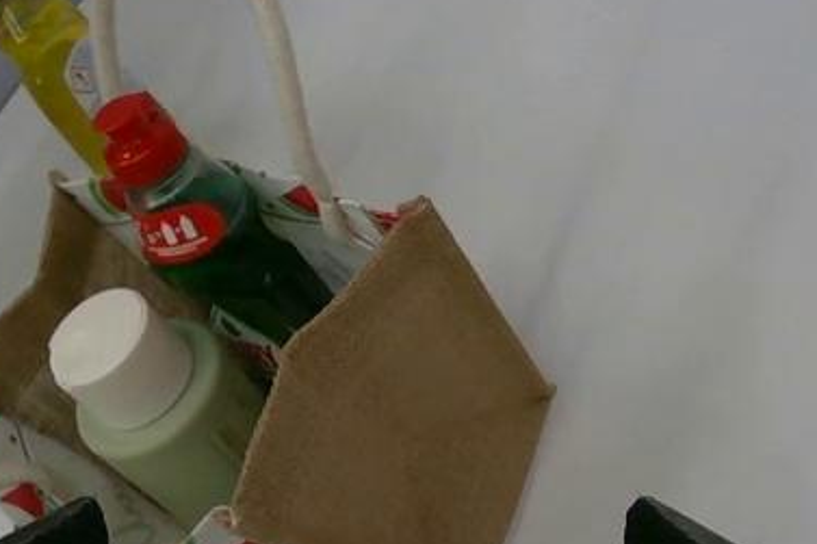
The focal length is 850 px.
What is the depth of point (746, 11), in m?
0.493
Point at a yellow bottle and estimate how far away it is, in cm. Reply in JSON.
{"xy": [33, 22], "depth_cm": 50.6}
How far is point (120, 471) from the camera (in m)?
0.352
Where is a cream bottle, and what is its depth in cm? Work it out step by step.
Position in the image: (170, 408)
Endpoints: (106, 460), (209, 331)
Span in the image = sqrt((209 - 106)^2 + (460 - 331)^2) = 165 px
Physical span: about 6.7 cm
Distance = focal length * physical span / span in the image = 850 * 6.7 / 165 = 34.5 cm
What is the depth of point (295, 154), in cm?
30.8
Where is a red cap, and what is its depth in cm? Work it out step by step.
Position in the image: (146, 148)
Endpoints: (119, 96), (161, 180)
Span in the image = sqrt((161 - 119)^2 + (180 - 96)^2) = 94 px
Physical span: about 3.4 cm
Distance = focal length * physical span / span in the image = 850 * 3.4 / 94 = 30.7 cm
